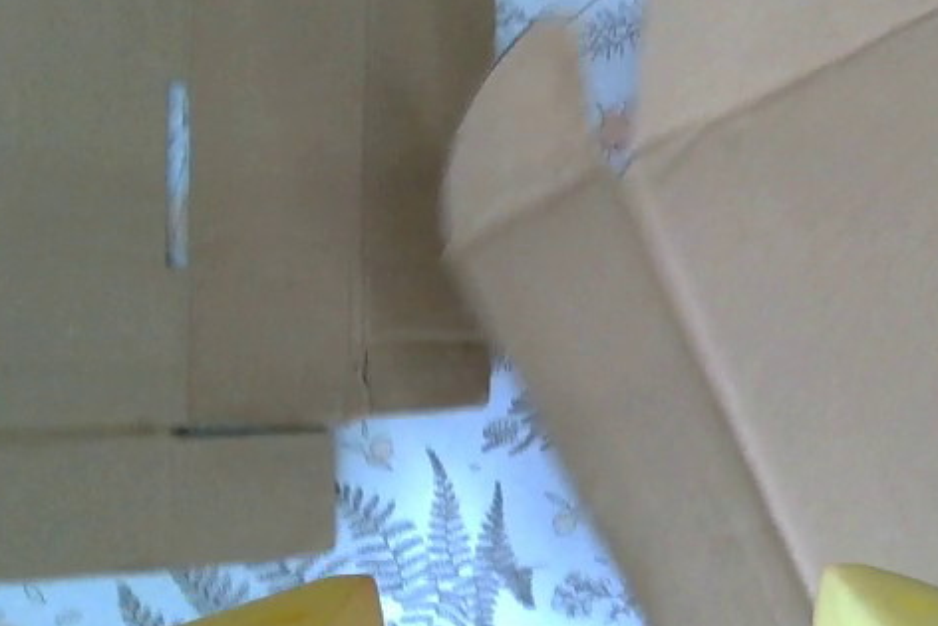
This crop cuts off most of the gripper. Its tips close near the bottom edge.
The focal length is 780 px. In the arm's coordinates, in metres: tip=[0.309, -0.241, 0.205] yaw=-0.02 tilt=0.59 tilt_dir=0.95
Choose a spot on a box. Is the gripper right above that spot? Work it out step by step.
Box: at (152, 398)
Where the gripper would land: (405, 437)
Error right in the picture ≈ -0.079 m
Error up in the picture ≈ 0.016 m
Picture right, in the arm's axes = (cos(yaw), sin(yaw)) = (cos(-0.02), sin(-0.02)) = (1.000, -0.020)
Picture up, in the arm's axes = (-sin(yaw), cos(yaw)) = (0.020, 1.000)
Move = error right × picture right + error up × picture up = -0.079 × (1.000, -0.020) + 0.016 × (0.020, 1.000) = (-0.079, 0.018) m
New position = tip + move = (0.309, -0.241) + (-0.079, 0.018) = (0.230, -0.223) m
Length of the move = √((-0.079)² + 0.018²) = 0.081 m
Lined up (within 0.02 m)? 0.081 ≥ 0.02, so no
